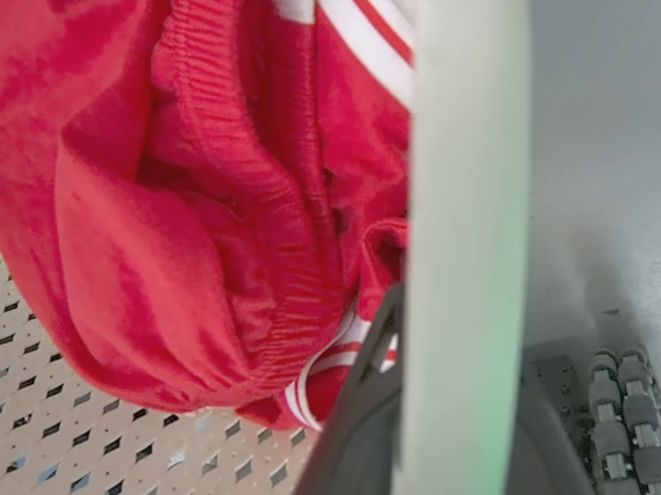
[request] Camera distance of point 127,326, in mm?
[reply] roughly 171 millimeters
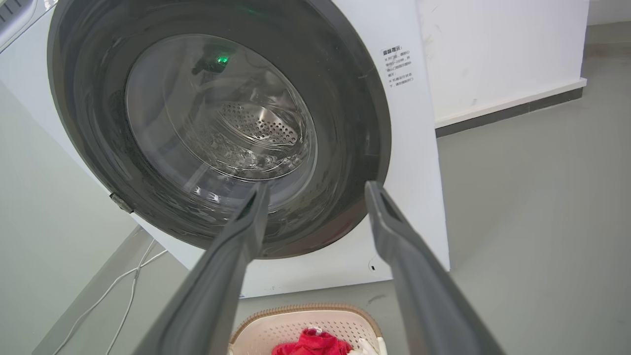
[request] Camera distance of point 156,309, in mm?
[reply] roughly 792 millimeters
